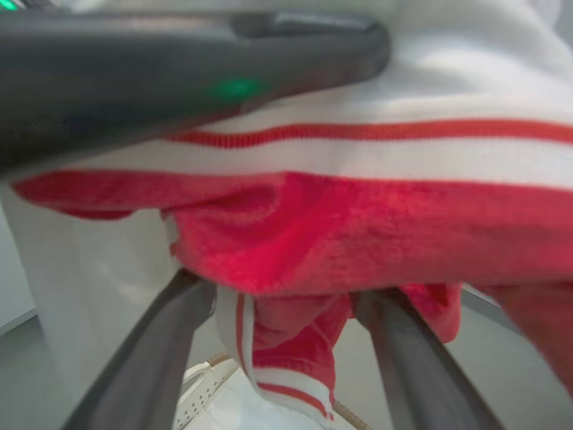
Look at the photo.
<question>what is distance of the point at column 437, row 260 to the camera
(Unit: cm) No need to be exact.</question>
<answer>About 6 cm.</answer>
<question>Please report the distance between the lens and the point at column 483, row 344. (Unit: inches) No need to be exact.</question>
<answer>About 25 in.</answer>
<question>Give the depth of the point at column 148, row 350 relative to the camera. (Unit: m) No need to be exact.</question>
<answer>About 0.06 m.</answer>
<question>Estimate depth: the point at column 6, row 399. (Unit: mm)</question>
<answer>About 443 mm.</answer>
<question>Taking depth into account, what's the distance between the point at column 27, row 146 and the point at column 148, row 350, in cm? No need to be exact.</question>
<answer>About 5 cm.</answer>
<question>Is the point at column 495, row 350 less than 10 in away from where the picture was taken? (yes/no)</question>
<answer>No.</answer>
